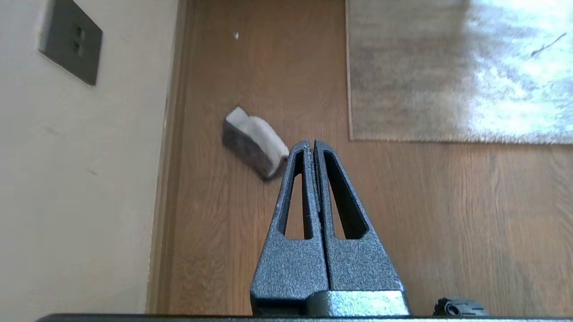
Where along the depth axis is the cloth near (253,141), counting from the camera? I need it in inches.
25.9 inches.
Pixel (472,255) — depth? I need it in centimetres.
64.6 centimetres.
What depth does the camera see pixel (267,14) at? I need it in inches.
29.6 inches.
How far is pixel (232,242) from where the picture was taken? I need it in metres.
0.647 metres.
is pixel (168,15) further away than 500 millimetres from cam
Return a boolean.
True
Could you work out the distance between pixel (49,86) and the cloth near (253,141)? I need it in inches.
15.4 inches.
